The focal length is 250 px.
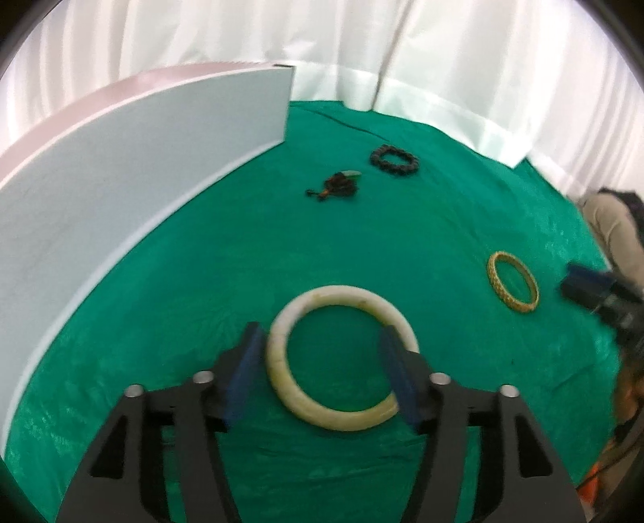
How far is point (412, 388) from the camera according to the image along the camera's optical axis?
7.1 centimetres

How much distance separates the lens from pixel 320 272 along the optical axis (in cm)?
15.4

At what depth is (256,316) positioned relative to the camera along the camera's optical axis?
0.127 m

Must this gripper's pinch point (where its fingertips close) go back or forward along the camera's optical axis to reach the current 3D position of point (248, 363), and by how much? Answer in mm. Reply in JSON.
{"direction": "back", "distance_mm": 44}

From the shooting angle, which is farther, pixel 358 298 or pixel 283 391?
pixel 358 298

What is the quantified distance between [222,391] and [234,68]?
1.045 feet

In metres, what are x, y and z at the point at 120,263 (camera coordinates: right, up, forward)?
(-0.137, 0.002, 0.130)

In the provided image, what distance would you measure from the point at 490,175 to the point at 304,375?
420 mm

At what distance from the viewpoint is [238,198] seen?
192 mm

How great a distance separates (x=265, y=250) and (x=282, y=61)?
1.445 ft

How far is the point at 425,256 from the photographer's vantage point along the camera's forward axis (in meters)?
0.180

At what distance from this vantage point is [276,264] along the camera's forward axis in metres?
0.152

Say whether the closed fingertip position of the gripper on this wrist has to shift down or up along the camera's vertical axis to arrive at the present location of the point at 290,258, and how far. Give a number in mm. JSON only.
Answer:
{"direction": "up", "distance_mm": 39}

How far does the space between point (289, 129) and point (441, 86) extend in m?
0.398

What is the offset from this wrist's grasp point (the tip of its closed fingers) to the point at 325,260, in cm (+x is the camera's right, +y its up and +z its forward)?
(0.4, 3.8, 3.1)

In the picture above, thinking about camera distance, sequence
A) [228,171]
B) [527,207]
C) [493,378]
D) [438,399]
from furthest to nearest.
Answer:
[527,207]
[228,171]
[493,378]
[438,399]

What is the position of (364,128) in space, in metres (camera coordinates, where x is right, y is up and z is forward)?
(0.073, 0.225, 0.359)

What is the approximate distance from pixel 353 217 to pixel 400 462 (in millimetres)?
172

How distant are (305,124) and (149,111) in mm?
269

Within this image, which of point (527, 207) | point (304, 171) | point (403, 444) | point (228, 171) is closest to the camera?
point (403, 444)

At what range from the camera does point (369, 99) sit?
426mm

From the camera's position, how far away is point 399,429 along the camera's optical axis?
0.313ft

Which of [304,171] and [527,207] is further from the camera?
[527,207]

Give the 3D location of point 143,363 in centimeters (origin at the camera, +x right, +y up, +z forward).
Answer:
(-9.0, -5.0, 9.5)

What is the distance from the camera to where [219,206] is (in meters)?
0.181

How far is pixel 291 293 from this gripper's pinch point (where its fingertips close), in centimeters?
2.7
